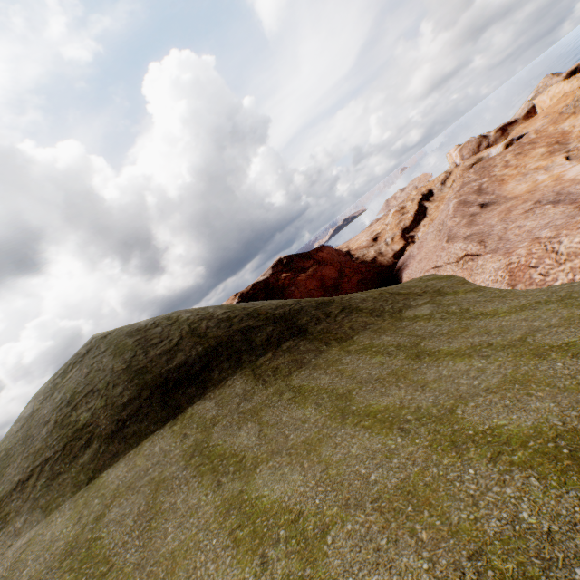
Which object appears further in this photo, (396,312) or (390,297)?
(390,297)

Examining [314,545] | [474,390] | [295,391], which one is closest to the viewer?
[314,545]

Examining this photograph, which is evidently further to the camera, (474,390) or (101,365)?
(101,365)

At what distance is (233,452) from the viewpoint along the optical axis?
757 cm

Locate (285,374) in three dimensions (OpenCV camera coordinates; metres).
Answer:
(-0.15, 3.14, 10.75)

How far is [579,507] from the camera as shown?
2.83 metres

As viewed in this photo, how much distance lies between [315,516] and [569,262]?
11.6 metres

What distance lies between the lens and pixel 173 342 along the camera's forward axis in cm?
1427

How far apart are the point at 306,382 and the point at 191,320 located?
8888mm

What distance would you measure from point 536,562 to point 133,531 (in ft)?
24.3

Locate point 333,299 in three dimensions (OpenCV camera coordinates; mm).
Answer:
(2521, 557, 16984)

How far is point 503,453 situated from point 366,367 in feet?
18.0

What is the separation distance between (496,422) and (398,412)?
79.0 inches

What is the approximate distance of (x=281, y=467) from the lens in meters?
6.18

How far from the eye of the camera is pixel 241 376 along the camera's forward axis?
11383mm

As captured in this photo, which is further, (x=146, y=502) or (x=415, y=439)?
(x=146, y=502)

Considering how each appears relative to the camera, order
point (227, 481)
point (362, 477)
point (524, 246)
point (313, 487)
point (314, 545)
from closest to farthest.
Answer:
1. point (314, 545)
2. point (362, 477)
3. point (313, 487)
4. point (227, 481)
5. point (524, 246)

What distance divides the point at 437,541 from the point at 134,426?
10.7 meters

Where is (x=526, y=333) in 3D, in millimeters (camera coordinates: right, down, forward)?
(5991, 1092, 7359)

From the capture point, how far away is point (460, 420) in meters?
5.08

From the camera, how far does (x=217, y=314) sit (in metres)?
16.5

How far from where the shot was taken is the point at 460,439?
4594 mm

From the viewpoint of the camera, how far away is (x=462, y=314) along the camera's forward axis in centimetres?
1089
